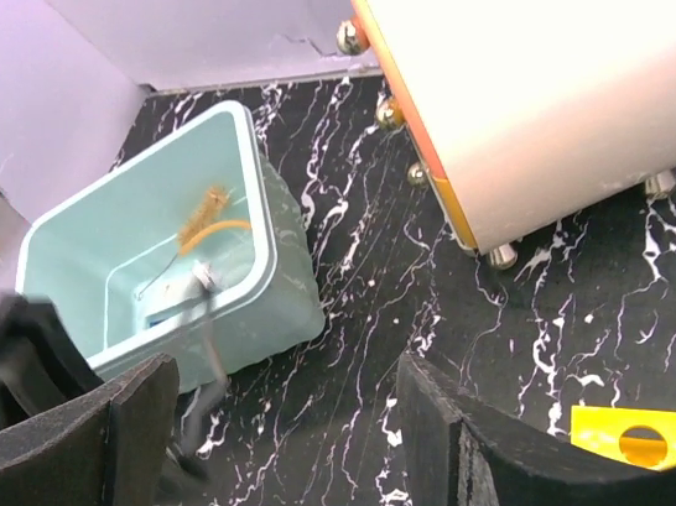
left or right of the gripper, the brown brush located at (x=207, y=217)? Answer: left
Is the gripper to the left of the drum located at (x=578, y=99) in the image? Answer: Yep.
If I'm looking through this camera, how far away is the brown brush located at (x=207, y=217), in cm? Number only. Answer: 56.9
